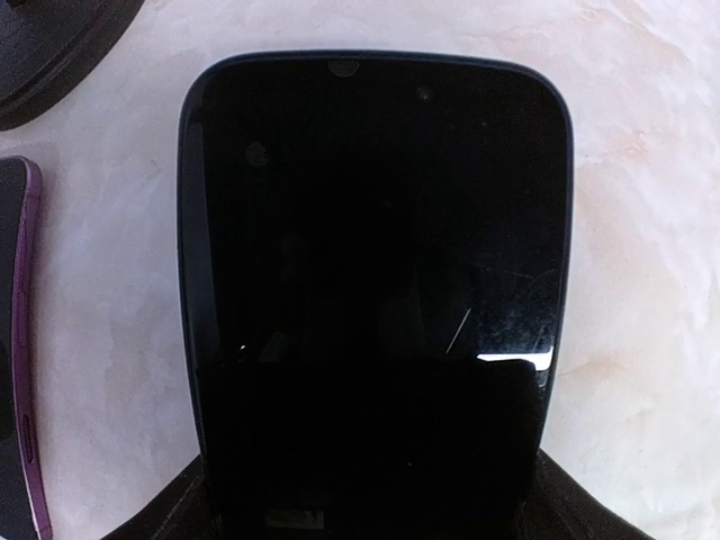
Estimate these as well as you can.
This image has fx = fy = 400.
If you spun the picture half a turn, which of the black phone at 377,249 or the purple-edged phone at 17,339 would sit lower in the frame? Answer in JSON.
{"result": "the black phone"}
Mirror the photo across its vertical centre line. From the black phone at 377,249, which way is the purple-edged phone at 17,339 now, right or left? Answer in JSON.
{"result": "right"}
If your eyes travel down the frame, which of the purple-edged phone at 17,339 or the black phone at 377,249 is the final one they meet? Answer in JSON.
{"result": "the purple-edged phone"}
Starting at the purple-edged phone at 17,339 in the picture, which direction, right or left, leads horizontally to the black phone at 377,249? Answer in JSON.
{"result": "right"}
